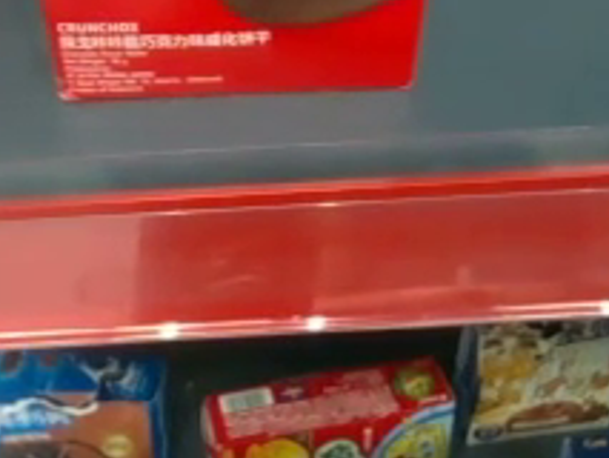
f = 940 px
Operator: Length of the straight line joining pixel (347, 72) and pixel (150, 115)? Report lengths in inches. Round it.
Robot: around 2 in
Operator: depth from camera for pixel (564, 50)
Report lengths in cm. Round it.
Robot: around 25 cm
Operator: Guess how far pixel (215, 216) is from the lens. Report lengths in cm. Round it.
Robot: around 21 cm
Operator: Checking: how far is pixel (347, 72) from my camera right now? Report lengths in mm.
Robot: around 226 mm
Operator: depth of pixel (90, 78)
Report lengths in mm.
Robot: around 215 mm
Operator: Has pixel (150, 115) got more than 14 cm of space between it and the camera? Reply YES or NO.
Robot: YES
